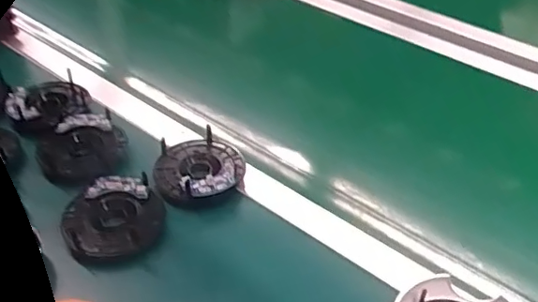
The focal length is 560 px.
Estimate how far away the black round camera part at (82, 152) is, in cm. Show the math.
Endpoints: (38, 164), (123, 131)
Real span ≈ 10.7 cm
Apparent span = √((123 - 38)² + (164 - 131)²) = 91 px
Distance from the camera = focal length · real span / apparent span = 560 · 10.7 / 91 = 65.8 cm
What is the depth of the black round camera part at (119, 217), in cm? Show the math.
Endpoints: (61, 217), (166, 217)
Real span ≈ 10.8 cm
Apparent span = 166 - 61 = 105 px
Distance from the camera = focal length · real span / apparent span = 560 · 10.8 / 105 = 57.6 cm
